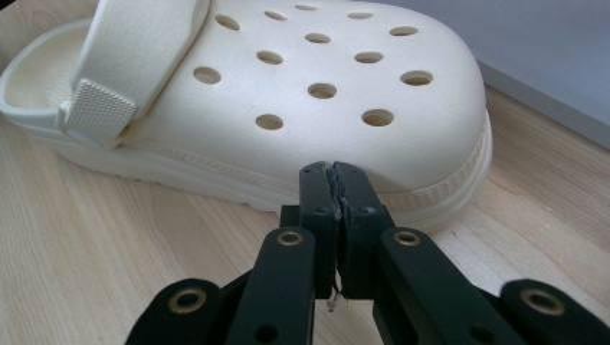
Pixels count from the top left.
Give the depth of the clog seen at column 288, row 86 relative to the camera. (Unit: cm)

12.7 cm

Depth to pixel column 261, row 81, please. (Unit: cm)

13.0 cm

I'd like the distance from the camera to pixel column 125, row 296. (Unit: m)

0.161 m

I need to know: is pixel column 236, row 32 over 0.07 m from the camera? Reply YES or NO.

YES

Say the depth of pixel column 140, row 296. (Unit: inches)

6.3 in

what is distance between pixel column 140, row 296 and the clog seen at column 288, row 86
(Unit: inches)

5.1 in

